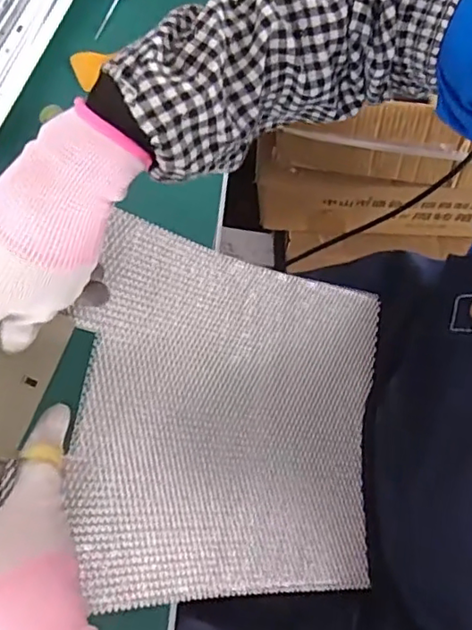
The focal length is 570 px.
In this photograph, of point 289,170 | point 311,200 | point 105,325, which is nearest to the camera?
point 105,325

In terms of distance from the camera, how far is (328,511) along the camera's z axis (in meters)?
0.542

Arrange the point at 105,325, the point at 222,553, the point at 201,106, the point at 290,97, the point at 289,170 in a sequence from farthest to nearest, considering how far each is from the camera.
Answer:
the point at 289,170
the point at 222,553
the point at 105,325
the point at 290,97
the point at 201,106

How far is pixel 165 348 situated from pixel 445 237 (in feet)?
2.173

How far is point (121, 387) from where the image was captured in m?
0.428

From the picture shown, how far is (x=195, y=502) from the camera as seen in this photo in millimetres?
470

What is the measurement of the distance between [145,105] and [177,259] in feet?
0.673

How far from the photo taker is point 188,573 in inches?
18.20

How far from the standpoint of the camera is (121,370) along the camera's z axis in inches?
16.83

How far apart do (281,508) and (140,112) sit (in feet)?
1.220

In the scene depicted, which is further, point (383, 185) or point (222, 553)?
point (383, 185)

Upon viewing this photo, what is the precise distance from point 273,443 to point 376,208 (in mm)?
484

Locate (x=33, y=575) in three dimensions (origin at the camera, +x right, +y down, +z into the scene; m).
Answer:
(-0.096, 0.121, 0.319)

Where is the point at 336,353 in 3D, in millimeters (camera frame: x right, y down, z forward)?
(99, 33, 566)

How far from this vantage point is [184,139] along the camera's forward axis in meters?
0.274

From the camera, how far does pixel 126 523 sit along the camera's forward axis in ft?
1.404

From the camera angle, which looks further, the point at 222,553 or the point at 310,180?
the point at 310,180

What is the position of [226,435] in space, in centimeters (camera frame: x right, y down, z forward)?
(-0.6, 9.2, 49.8)

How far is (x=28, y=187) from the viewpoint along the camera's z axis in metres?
0.271

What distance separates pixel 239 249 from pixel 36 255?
2.904 feet

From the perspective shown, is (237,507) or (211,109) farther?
(237,507)

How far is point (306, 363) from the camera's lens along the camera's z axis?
0.550m

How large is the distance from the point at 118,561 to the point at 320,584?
0.191 meters
